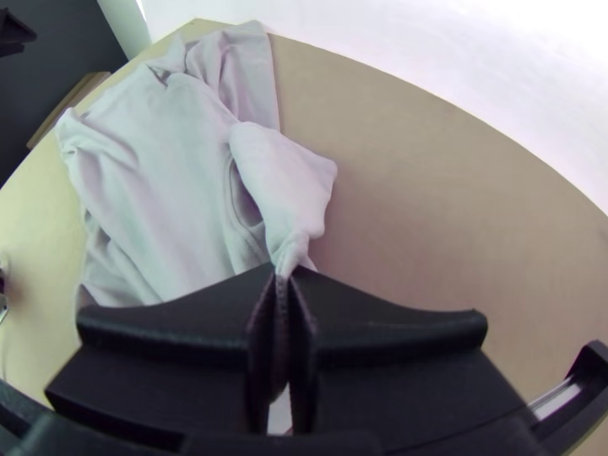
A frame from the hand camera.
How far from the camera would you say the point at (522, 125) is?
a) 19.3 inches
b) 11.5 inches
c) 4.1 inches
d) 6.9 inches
b)

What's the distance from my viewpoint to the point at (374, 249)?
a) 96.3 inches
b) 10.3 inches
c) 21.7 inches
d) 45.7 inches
b)

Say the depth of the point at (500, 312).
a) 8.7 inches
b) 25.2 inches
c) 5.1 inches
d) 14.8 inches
a)

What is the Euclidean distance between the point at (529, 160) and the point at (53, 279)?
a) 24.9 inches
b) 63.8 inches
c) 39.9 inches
a)

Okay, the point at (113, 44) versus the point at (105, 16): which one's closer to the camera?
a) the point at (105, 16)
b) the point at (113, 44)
a)

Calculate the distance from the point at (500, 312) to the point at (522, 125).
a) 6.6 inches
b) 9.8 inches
b)

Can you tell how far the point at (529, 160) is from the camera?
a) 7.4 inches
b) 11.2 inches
b)

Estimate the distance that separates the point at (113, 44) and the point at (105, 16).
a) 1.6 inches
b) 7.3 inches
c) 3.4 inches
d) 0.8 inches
b)

